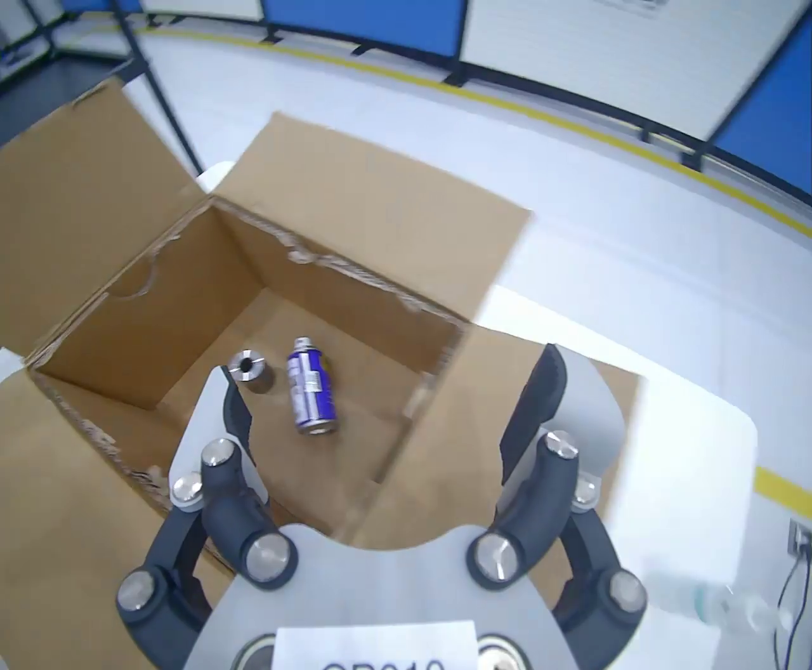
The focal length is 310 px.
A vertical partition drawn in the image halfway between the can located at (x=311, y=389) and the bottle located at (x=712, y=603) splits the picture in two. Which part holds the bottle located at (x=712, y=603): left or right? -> right
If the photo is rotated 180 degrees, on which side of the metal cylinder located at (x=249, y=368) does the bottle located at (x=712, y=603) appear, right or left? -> left
